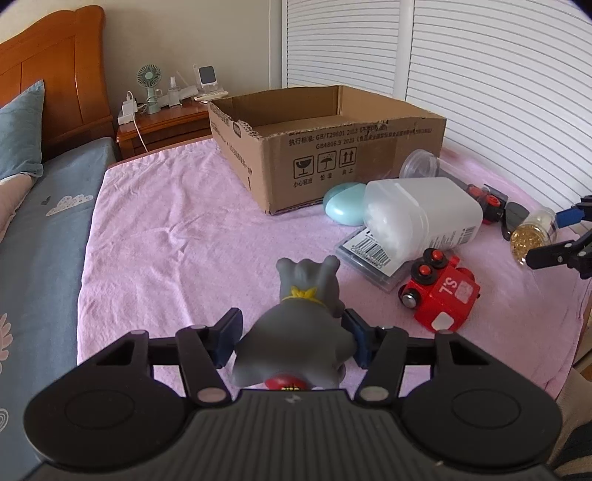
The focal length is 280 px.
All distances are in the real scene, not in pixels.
d(the spot at (274, 53), the spot at (449, 192)) = 133.4 cm
farther from viewpoint the spot at (283, 373) vs the spot at (221, 71) = The spot at (221, 71)
closer: the spot at (430, 325) or the spot at (449, 192) = The spot at (430, 325)
camera depth of the spot at (352, 201) = 23.6 cm
the spot at (317, 26) observed depth = 84.8 cm
viewer distance to the spot at (274, 53) = 112.3 cm
